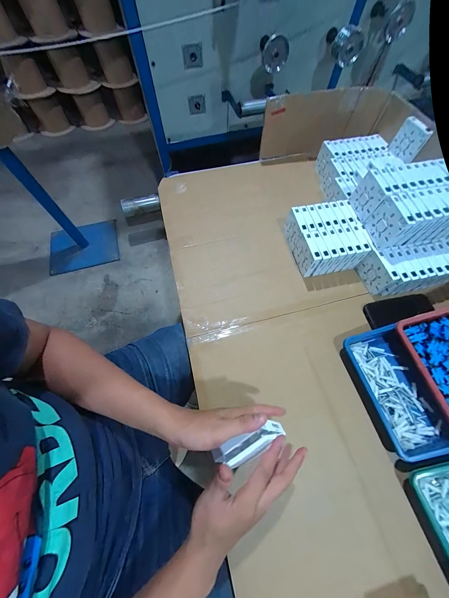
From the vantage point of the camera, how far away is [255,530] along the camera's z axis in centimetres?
38.3

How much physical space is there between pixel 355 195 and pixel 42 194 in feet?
4.860

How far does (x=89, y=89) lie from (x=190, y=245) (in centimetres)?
239.4

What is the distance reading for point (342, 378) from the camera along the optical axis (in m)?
0.519

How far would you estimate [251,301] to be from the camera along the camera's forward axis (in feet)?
1.894

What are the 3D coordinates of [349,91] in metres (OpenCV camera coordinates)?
(0.391, -0.652, 0.688)

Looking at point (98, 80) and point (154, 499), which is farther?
point (98, 80)

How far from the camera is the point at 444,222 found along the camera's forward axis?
0.483 metres

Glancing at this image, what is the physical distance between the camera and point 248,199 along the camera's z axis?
0.751 meters

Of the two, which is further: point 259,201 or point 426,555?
point 259,201

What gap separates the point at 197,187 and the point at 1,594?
2.875 feet

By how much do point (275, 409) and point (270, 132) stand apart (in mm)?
870

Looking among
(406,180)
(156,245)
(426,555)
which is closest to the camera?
(426,555)

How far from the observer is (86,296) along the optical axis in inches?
55.60

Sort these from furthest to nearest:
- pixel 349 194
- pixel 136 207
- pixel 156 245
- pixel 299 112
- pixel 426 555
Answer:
pixel 156 245 → pixel 136 207 → pixel 299 112 → pixel 349 194 → pixel 426 555

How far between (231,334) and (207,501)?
1.065ft

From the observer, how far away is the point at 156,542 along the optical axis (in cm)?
33.0

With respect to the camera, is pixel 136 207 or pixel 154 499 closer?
pixel 154 499

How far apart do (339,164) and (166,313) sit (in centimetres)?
110.3

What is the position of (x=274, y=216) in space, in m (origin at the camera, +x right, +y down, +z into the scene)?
(0.171, -0.281, 0.744)

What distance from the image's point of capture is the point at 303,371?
21.94 inches

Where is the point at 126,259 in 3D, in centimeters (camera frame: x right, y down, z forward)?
(-65.6, -26.5, 146.8)

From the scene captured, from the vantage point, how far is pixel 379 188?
50.4 cm
